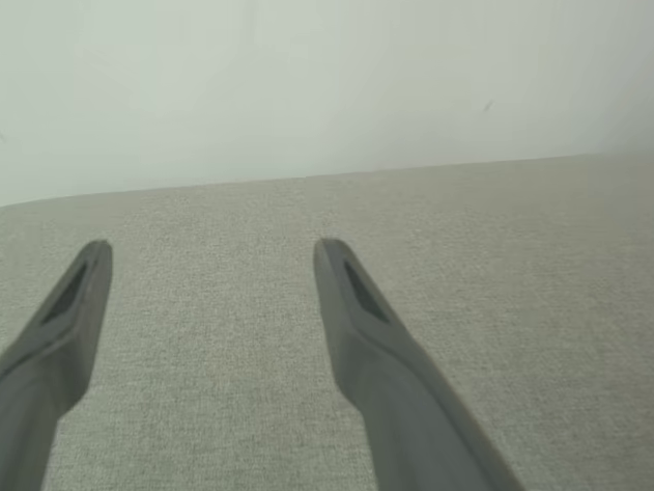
The image puts the spot at pixel (x=191, y=243) at a depth of thirty-six centimetres.
The spot at pixel (x=596, y=485) has a depth from the camera of twenty-two centimetres.
Along the camera's viewing axis, the spot at pixel (x=600, y=427) is twenty-four centimetres out.
The spot at pixel (x=365, y=346) sits nine centimetres from the camera.
The spot at pixel (x=216, y=217) sits thirty-nine centimetres from the camera.
The range from the camera to the spot at pixel (x=464, y=370) is twenty-six centimetres.
